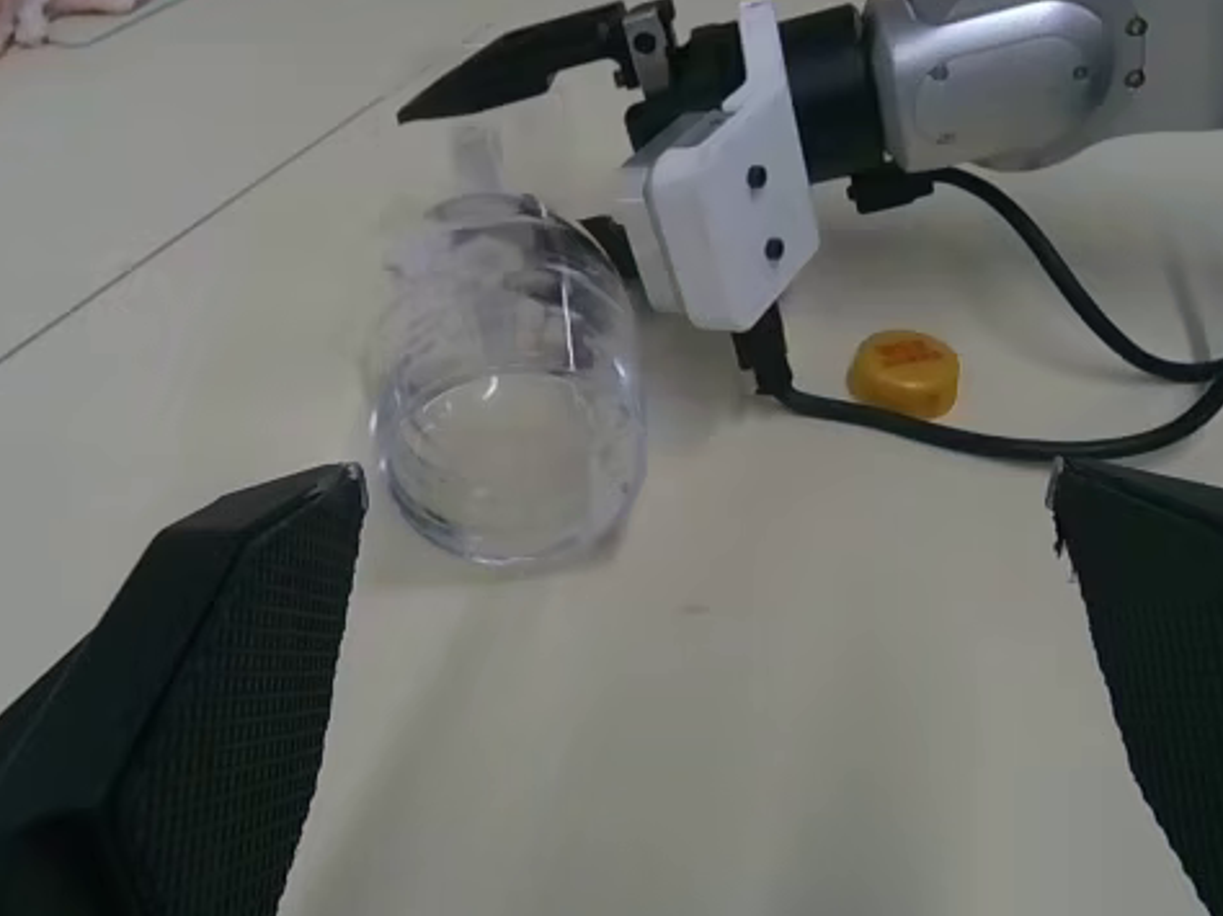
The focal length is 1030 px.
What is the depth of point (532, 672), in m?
0.22
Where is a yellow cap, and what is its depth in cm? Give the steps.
Location: (904, 370)
Edges: (855, 358), (955, 384)
Span in pixels = sqrt((955 - 855)^2 + (384 - 358)^2) = 103 px
Physical span: about 2.8 cm
Depth = focal length * physical span / span in pixels = 1030 * 2.8 / 103 = 28.0 cm
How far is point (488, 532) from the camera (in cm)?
25.0
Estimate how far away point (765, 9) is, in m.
0.24
